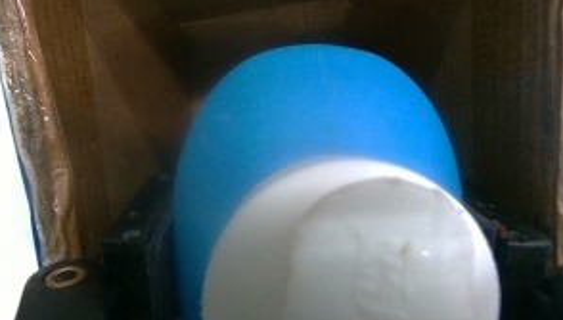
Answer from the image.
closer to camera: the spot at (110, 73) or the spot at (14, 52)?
the spot at (14, 52)
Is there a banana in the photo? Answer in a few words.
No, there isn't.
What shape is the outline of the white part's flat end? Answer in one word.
Round
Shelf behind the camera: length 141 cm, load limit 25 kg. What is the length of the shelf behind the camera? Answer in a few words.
141 cm
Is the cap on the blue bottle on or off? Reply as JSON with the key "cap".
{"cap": "on"}
